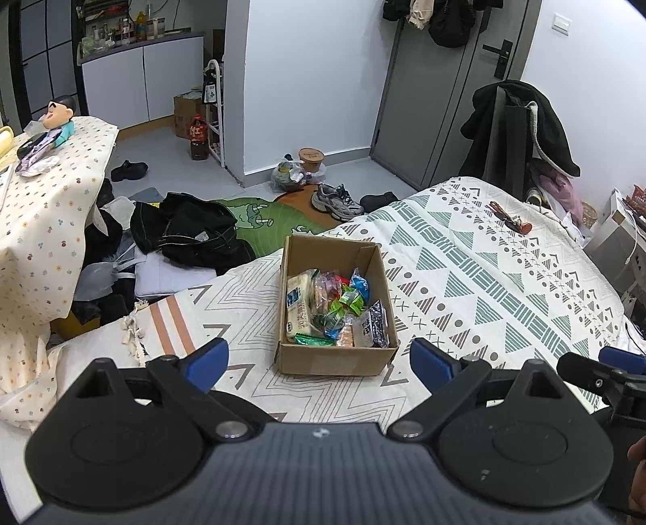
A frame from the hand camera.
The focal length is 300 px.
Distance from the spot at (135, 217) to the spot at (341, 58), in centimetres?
123.8
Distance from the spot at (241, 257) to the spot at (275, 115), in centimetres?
75.0
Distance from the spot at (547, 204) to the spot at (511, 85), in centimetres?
45.9
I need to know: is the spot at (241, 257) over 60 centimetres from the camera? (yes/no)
Yes.
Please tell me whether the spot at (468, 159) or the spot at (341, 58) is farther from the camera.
spot at (341, 58)
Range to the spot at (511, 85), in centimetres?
77.9
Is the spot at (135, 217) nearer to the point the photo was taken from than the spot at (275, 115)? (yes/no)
Yes.
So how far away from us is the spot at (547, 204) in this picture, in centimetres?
83.8
